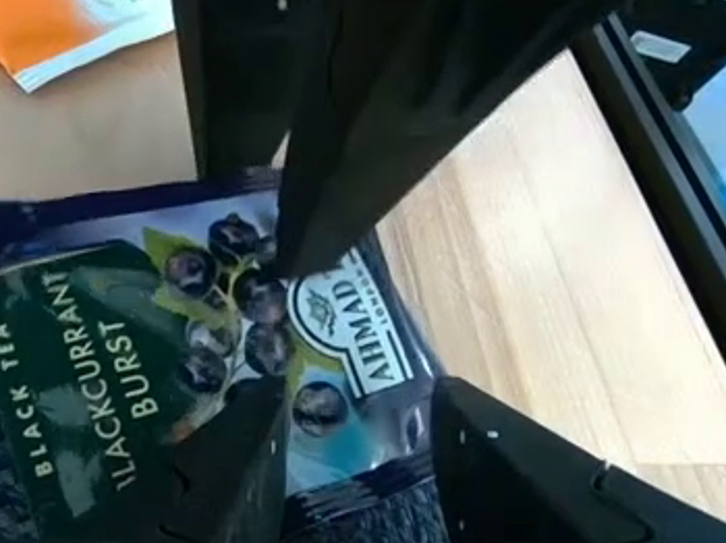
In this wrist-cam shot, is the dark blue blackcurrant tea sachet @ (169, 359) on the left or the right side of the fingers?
left
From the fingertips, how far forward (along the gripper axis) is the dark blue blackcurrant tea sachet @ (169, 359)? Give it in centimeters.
1.0 cm
